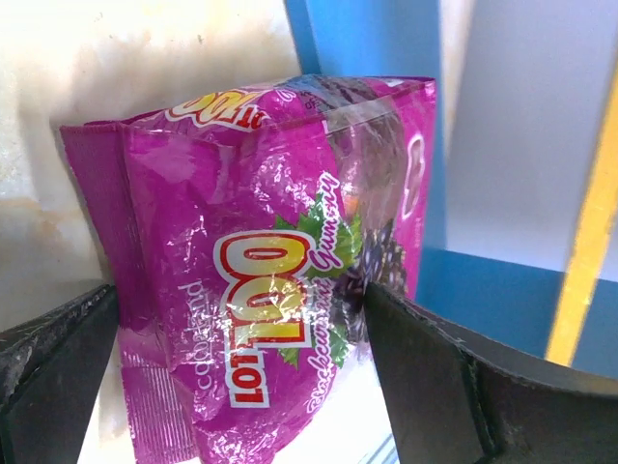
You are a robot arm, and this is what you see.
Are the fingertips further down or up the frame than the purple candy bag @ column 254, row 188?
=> Down.
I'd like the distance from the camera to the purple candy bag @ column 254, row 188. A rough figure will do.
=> 114 mm.
